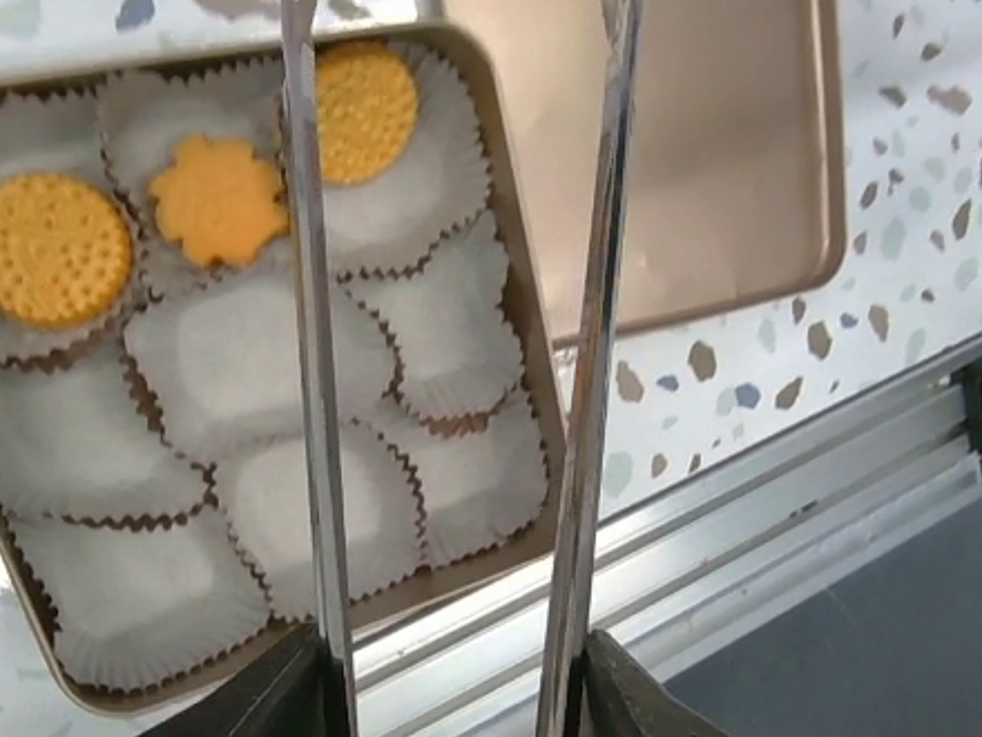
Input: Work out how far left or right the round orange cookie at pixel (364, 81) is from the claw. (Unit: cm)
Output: 3.5 cm left, approximately.
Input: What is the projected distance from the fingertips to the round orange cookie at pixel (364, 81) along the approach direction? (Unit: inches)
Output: 8.2 in in the pointing direction.
